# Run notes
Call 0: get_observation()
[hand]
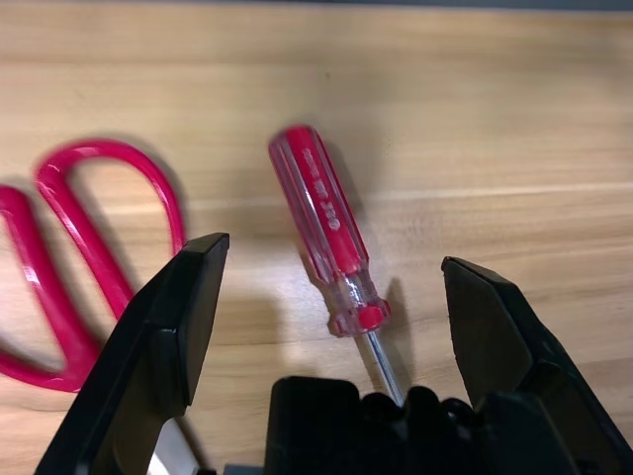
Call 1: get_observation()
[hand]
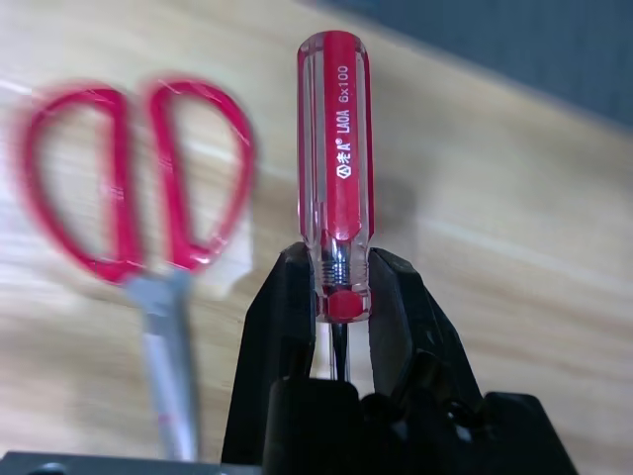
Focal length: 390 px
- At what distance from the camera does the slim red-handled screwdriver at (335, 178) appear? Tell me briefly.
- Roughly 11.7 cm.
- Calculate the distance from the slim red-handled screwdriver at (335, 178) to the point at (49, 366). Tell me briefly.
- About 12.9 cm.
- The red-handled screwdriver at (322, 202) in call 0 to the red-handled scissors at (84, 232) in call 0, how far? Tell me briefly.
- Roughly 9.4 cm in a straight line.
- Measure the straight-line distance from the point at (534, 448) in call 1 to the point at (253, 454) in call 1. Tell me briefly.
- Somewhere around 4.3 cm.
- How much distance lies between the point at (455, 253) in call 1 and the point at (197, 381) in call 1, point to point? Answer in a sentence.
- It comes to 12.6 cm.
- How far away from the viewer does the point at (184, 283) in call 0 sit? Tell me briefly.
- Depth: 9.3 cm.
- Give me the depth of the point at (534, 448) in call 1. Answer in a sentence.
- It's roughly 5.8 cm from the lens.
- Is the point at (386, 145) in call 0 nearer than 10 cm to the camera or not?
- no
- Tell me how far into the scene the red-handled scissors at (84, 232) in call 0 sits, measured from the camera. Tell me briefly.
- 15.3 cm.
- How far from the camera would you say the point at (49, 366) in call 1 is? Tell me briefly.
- Approximately 14.7 cm.
